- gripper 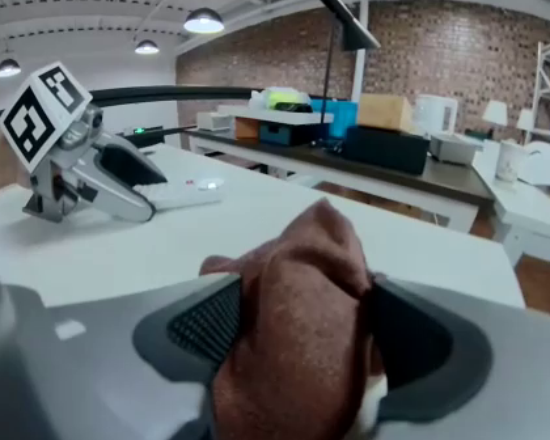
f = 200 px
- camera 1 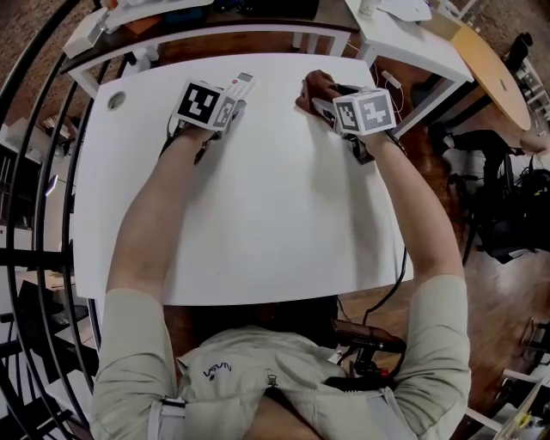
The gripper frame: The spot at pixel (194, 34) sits 3.746 m from the camera.
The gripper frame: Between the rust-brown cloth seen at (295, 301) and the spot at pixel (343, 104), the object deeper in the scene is the spot at pixel (343, 104).
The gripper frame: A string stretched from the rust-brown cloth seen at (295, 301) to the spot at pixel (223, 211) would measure 0.178 m.
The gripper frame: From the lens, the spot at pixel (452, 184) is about 0.316 m away.
